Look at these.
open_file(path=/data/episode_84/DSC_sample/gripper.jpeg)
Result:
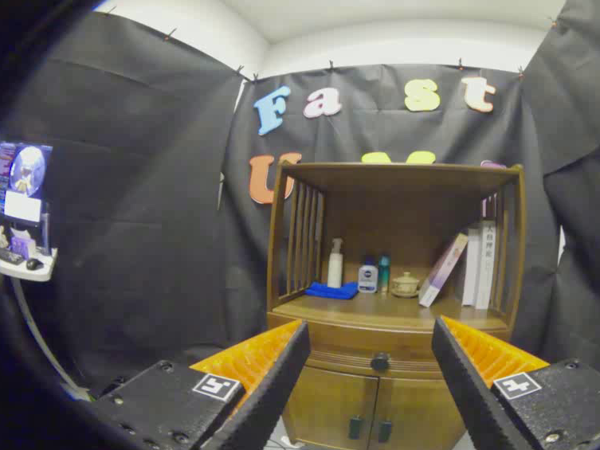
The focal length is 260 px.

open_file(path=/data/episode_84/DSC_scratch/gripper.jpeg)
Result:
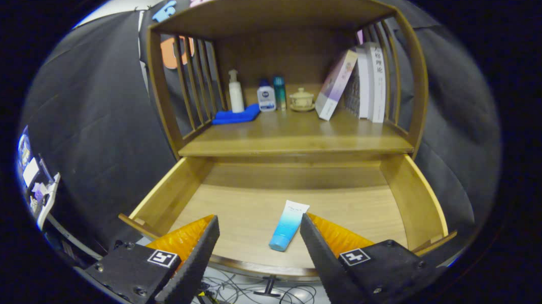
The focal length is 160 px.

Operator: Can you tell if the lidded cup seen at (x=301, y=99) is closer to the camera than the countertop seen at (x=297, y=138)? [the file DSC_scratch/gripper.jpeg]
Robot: Nope
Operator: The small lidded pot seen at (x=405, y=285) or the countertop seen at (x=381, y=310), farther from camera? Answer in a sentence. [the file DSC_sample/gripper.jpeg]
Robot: That would be the small lidded pot.
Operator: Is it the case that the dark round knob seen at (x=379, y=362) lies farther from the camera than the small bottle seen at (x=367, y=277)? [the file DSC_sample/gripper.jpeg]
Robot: Nope
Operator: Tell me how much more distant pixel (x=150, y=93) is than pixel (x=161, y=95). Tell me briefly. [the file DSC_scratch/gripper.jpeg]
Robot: 58.2 centimeters more distance.
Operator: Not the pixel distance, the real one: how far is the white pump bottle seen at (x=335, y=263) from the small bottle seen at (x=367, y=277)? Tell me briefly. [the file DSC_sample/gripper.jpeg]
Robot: Looks like 11.9 centimeters.
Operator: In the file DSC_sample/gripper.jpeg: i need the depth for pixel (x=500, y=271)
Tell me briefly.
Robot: Roughly 45.9 centimeters from the viewpoint.
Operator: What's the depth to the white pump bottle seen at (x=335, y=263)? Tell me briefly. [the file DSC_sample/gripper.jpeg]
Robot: 82.7 centimeters.
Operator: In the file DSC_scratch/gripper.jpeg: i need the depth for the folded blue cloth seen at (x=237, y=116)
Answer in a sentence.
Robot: It's roughly 48.7 centimeters from the lens.
